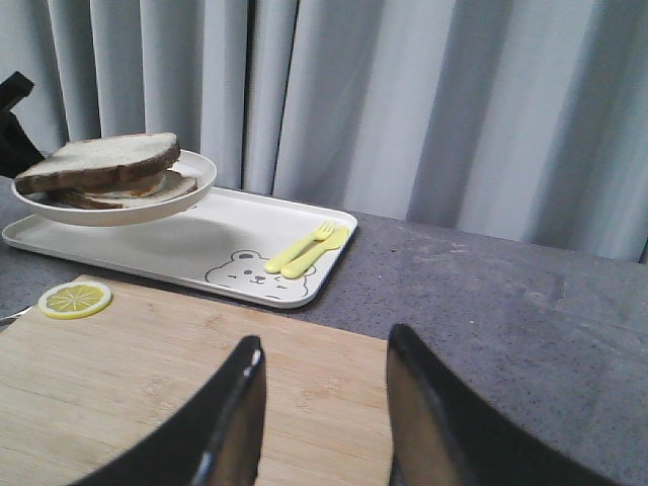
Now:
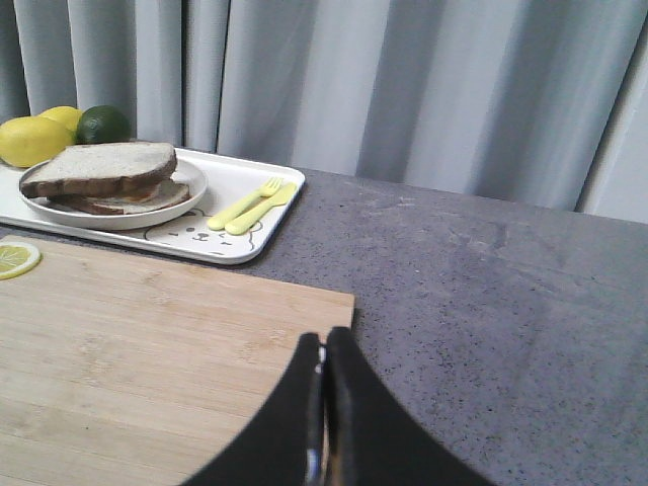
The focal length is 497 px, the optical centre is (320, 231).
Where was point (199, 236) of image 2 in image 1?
[256, 279]
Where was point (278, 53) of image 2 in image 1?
[335, 102]
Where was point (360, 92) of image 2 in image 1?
[414, 139]
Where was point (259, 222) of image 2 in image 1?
[313, 266]
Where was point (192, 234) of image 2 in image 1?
[250, 277]
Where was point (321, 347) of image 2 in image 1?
on the gripper
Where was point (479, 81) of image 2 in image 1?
[535, 130]
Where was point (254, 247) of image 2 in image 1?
[308, 292]
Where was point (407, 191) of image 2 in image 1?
[460, 237]
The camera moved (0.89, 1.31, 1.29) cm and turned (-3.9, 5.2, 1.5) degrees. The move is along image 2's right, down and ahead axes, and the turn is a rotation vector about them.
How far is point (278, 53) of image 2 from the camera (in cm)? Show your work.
In image 1: (335, 102)
Lens distortion: small
Without the rotation = (335, 102) rotated by (3.9, -5.2, -1.5) degrees = (286, 65)
Parallax in y = 65 - 53 = 12 px
Pixels from centre = 65 - 231 = -166 px
Depth = (focal length * move down - pixels from centre * move ahead) / parallax = (497 * 1.31 - (-166) * 1.29) / 12 = (651.07 - (-214.14)) / 12 = 865.21 / 12 = 72.1 cm
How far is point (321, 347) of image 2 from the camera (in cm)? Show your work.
In image 1: it moves with the camera, so can't triangulate
Depth ~ 10.3 cm
